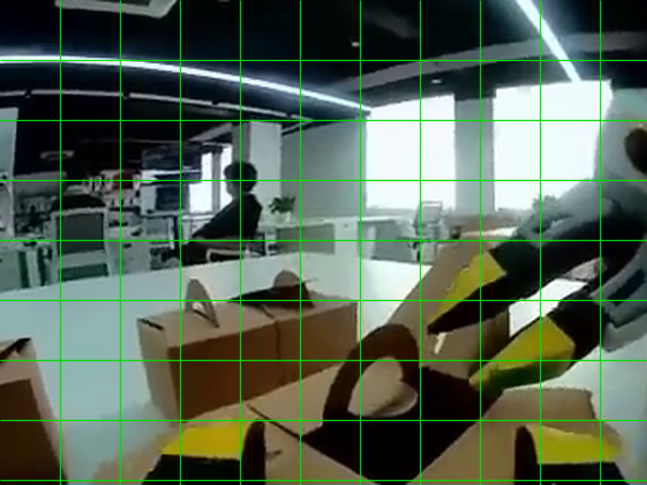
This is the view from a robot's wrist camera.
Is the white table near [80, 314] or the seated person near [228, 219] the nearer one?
The white table
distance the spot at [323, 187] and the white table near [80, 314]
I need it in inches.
209.4 inches
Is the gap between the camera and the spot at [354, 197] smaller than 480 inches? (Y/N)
Y
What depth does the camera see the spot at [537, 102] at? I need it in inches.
149.8 inches
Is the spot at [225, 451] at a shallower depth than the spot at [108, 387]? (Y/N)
Y
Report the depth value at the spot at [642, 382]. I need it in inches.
10.7 inches
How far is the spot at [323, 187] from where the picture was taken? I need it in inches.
228.9 inches
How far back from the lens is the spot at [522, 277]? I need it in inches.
6.7 inches
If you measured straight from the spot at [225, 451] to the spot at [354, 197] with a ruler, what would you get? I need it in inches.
216.7 inches
